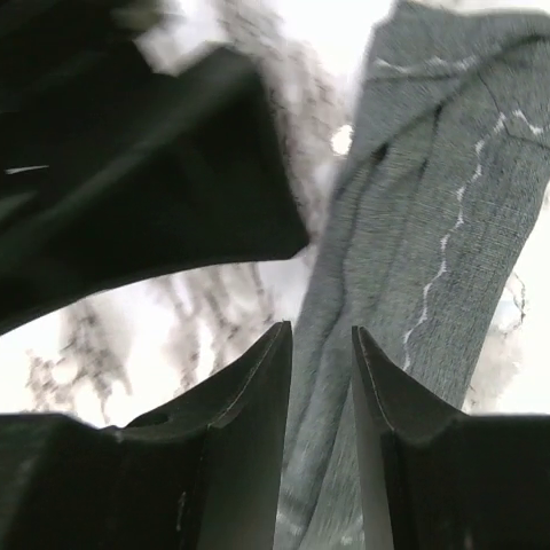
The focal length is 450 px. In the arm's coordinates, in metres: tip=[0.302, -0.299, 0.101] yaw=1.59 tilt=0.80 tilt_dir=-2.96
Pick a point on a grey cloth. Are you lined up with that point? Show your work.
Grey cloth: pixel (472, 97)
Where the gripper would land, going straight down: (342, 311)
Offset right in the image ≈ 0.055 m
Offset up in the image ≈ 0.088 m
Image right, in the arm's axes = (cos(yaw), sin(yaw)) = (cos(1.59), sin(1.59)) = (-0.019, 1.000)
Image up, in the arm's axes = (-sin(yaw), cos(yaw)) = (-1.000, -0.019)
Move = offset right × image right + offset up × image up = 0.055 × (-0.019, 1.000) + 0.088 × (-1.000, -0.019) = (-0.089, 0.053) m
Goal = tip + move = (0.302, -0.299) + (-0.089, 0.053) = (0.213, -0.246) m
Distance to move = √((-0.089)² + 0.053²) = 0.104 m
Lined up (within 0.02 m)? 0.104 ≥ 0.02, so no
